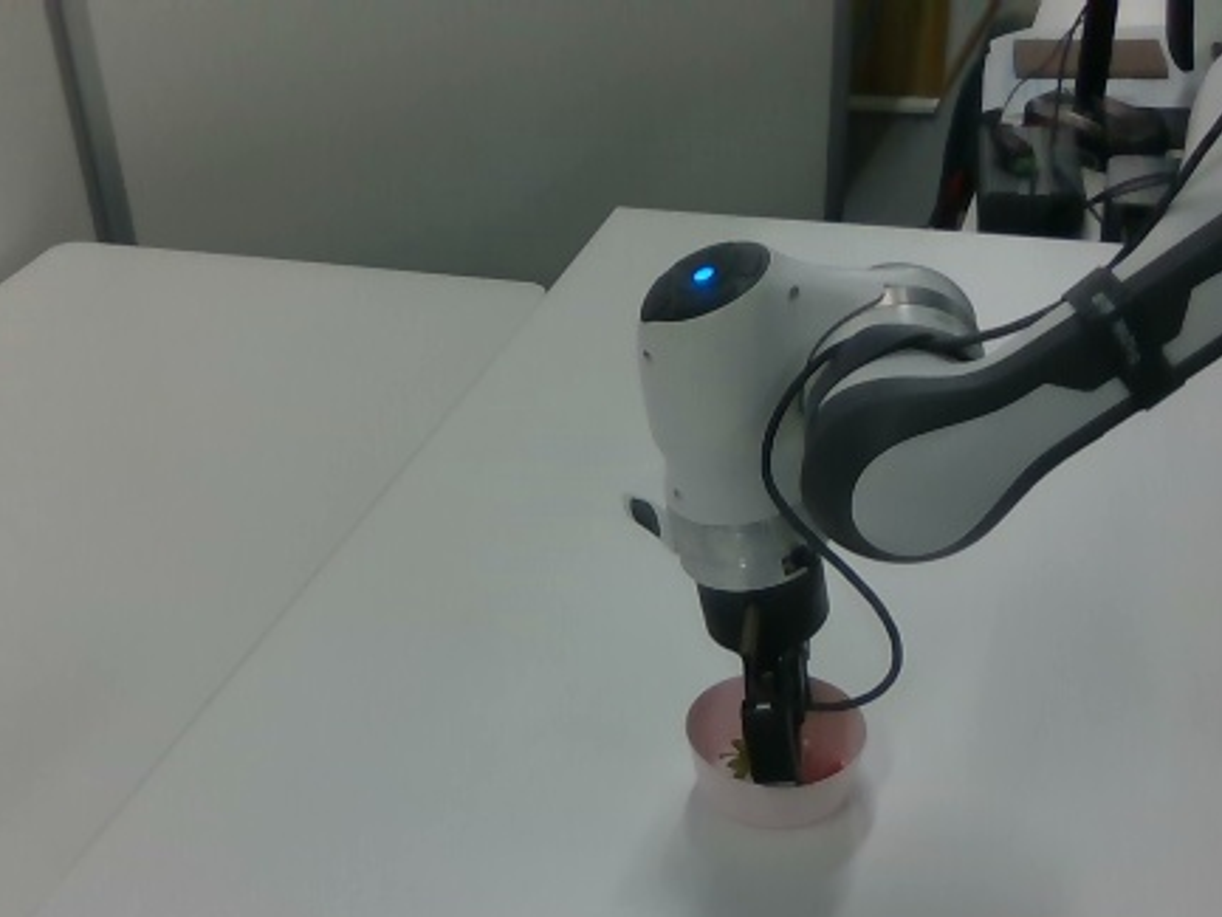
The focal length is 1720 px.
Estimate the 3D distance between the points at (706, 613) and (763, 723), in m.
0.072
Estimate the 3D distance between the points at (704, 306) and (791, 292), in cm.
4.7
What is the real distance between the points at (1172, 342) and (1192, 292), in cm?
2.4
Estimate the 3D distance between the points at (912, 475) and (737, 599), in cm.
18.9
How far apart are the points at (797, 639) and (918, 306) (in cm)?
21.1
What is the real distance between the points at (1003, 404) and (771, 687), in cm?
26.0
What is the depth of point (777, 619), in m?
0.979
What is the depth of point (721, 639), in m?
1.005
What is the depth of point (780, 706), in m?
0.985
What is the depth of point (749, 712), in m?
0.991
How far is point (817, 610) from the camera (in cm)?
99.2
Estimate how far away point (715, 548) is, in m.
0.945
